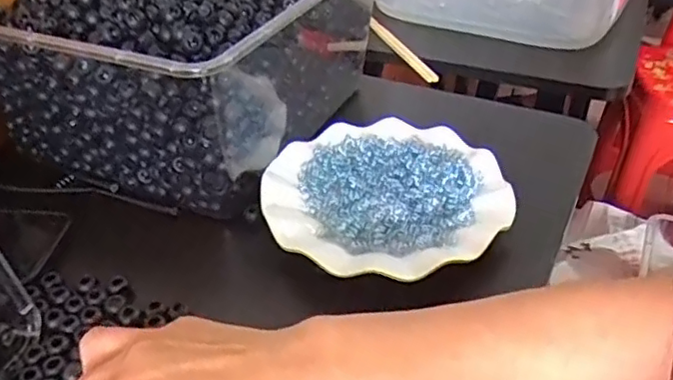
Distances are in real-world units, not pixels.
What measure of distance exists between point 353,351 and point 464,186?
21.4 centimetres

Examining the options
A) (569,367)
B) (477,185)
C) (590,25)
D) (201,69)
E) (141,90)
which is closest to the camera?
(569,367)

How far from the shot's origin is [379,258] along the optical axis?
425 mm

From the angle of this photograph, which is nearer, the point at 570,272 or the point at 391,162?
the point at 391,162

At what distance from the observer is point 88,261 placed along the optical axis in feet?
1.993

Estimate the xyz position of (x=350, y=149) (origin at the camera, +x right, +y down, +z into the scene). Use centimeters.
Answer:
(1.2, -3.4, 51.4)

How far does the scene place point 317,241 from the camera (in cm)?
44.1

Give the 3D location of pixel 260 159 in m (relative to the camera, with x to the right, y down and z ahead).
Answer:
(-0.062, -0.025, 0.496)

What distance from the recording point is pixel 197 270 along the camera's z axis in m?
0.552

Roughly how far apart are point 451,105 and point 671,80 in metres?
0.809

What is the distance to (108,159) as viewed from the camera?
19.82 inches

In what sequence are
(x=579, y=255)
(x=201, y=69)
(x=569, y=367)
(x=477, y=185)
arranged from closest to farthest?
1. (x=569, y=367)
2. (x=201, y=69)
3. (x=477, y=185)
4. (x=579, y=255)

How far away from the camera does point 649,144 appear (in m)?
1.294

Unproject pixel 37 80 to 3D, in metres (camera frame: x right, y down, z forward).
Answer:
(-0.230, -0.084, 0.472)

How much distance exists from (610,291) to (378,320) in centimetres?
13.1

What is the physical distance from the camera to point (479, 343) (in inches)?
11.98

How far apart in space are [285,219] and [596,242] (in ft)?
2.540

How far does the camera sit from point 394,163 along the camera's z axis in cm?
50.2

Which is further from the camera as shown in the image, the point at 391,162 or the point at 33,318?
the point at 391,162

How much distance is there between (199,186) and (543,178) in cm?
38.1

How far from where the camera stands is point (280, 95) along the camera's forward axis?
0.497 meters

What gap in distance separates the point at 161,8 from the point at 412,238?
0.258 m

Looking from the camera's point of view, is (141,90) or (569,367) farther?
(141,90)
